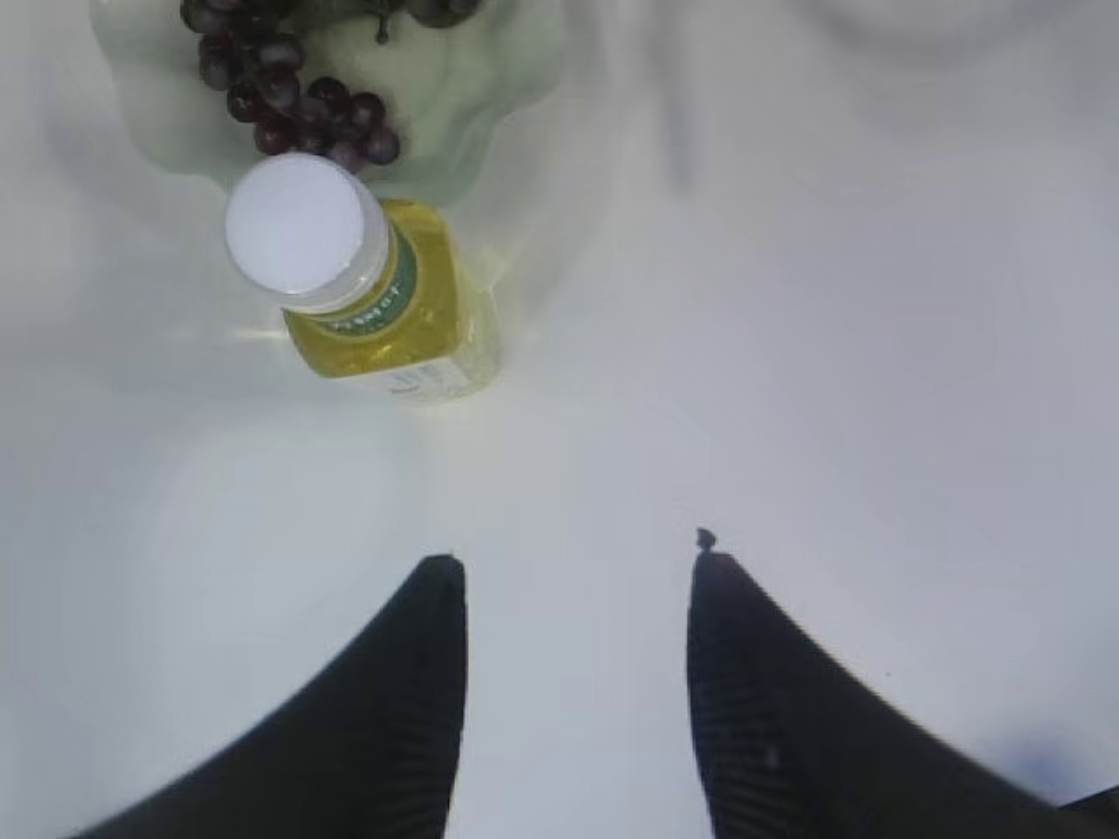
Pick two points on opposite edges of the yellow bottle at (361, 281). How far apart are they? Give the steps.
True size ~ 6.5 cm
Endpoints: (291, 332), (443, 222)
Size in the image = sqrt((443 - 291)**2 + (332 - 222)**2) = 188 px
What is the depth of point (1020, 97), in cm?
43.1
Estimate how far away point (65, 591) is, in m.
0.426
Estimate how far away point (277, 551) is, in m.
0.423
